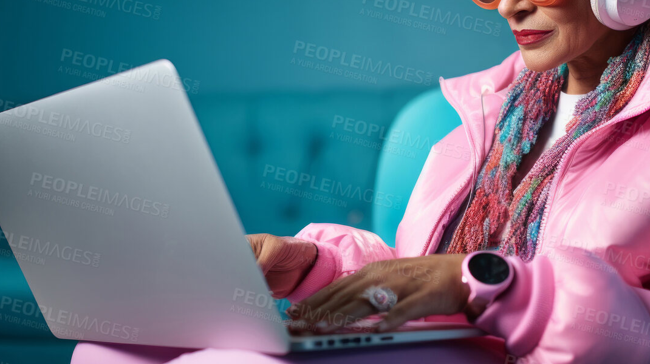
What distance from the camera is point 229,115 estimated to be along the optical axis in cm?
226

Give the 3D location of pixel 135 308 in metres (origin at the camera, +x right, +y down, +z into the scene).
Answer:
(-0.19, 0.13, 0.80)

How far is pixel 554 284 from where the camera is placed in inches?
29.5

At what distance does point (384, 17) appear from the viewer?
2467 millimetres

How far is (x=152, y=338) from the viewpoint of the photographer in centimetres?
85

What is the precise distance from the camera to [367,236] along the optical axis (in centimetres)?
135

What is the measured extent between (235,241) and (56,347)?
144cm

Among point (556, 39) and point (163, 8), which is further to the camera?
point (163, 8)

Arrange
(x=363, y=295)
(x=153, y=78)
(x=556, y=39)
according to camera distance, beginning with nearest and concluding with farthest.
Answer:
(x=153, y=78), (x=363, y=295), (x=556, y=39)

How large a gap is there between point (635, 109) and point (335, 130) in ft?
4.13

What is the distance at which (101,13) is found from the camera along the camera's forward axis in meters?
2.74

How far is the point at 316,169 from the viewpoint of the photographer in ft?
7.03

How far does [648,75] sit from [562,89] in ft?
0.86

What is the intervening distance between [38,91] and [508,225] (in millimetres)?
2193

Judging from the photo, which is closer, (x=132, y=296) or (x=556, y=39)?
(x=132, y=296)

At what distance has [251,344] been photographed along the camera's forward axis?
73cm

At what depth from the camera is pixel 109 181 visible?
2.27 ft

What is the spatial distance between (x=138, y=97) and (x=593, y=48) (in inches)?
29.6

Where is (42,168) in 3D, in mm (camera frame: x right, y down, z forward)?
(-280, -13, 776)

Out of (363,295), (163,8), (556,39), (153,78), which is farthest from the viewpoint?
(163,8)

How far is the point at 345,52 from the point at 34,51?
1.17 metres

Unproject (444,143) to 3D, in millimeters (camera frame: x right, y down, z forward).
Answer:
(221, -71, 1374)

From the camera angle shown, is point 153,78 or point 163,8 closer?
point 153,78
